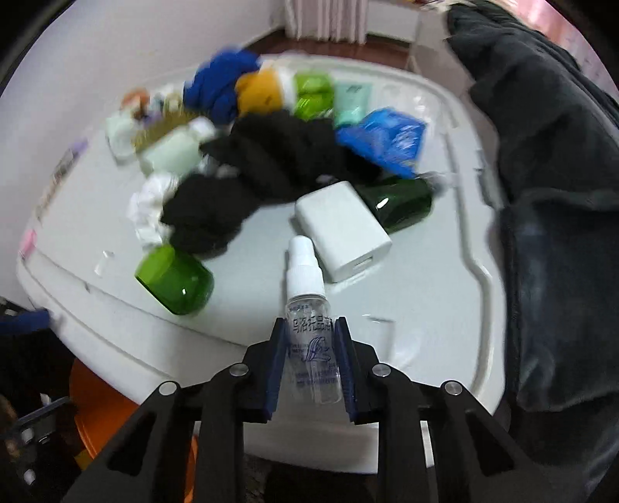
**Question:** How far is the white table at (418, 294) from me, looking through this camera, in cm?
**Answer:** Roughly 14 centimeters from the viewpoint.

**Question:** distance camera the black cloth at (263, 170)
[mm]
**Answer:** That's 139 millimeters.

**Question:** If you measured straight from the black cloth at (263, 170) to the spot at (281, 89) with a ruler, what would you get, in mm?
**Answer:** I get 94 millimeters.

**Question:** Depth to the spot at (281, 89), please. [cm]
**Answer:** 16 centimeters.

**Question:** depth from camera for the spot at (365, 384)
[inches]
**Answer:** 3 inches.

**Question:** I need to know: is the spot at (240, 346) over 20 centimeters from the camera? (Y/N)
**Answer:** N

